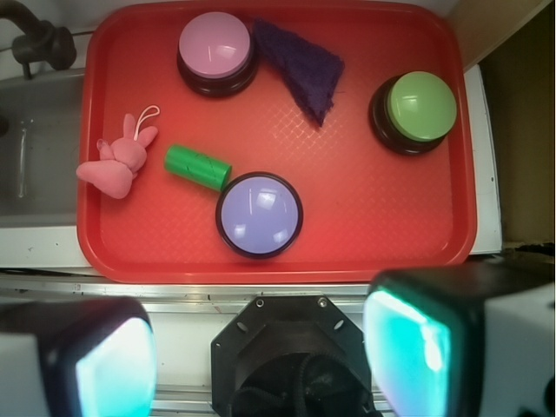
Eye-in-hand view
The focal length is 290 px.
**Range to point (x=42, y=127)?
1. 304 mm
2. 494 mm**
1

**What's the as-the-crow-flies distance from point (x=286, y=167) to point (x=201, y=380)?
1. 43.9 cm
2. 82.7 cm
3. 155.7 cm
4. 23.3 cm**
4

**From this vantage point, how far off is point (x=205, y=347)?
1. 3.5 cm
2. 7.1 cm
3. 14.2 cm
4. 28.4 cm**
4

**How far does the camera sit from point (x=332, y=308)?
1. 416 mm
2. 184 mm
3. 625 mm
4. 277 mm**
4

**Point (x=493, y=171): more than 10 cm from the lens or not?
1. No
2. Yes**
2

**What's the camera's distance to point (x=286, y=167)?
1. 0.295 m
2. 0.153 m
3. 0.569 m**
1

